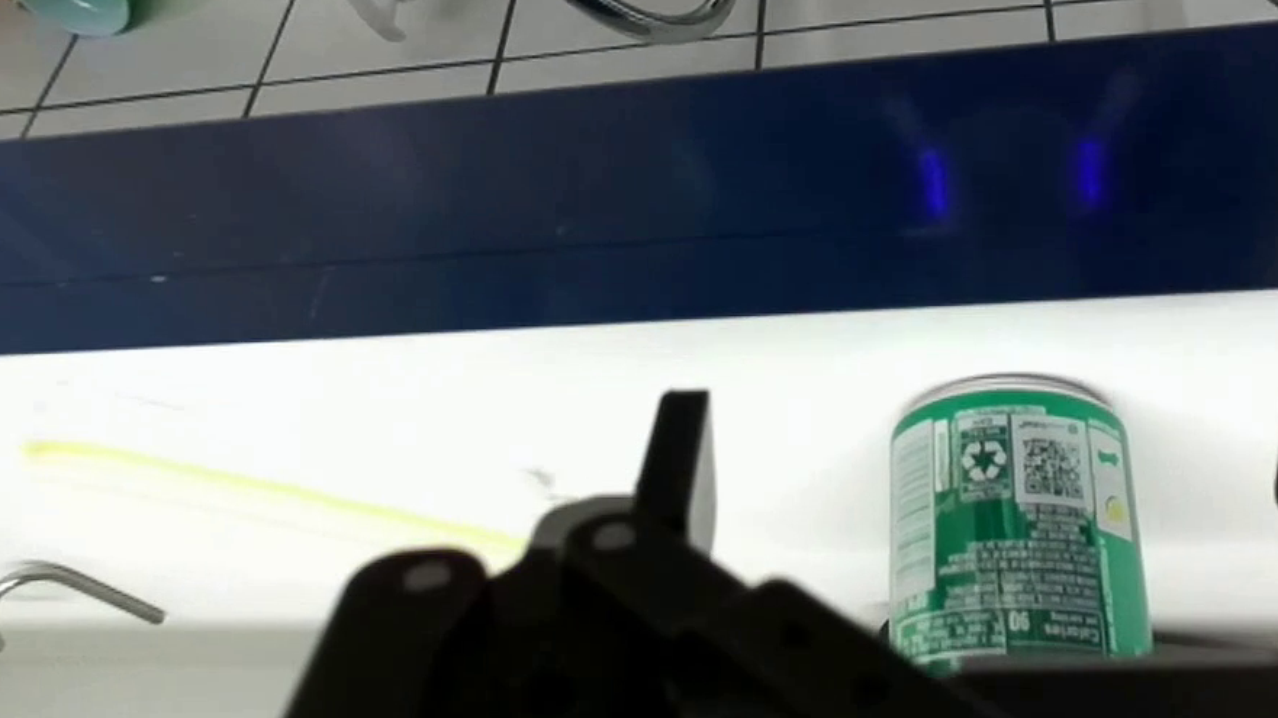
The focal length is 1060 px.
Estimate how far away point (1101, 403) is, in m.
0.257
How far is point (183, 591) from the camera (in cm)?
46.0
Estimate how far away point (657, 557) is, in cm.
11.2
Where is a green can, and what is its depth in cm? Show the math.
Location: (1016, 551)
Endpoints: (890, 530), (1135, 509)
Size in pixels = √((1135 − 890)² + (530 − 509)²) = 246 px
True size ≈ 5.7 cm
Distance = focal length × true size / size in pixels = 1060 × 5.7 / 246 = 24.6 cm
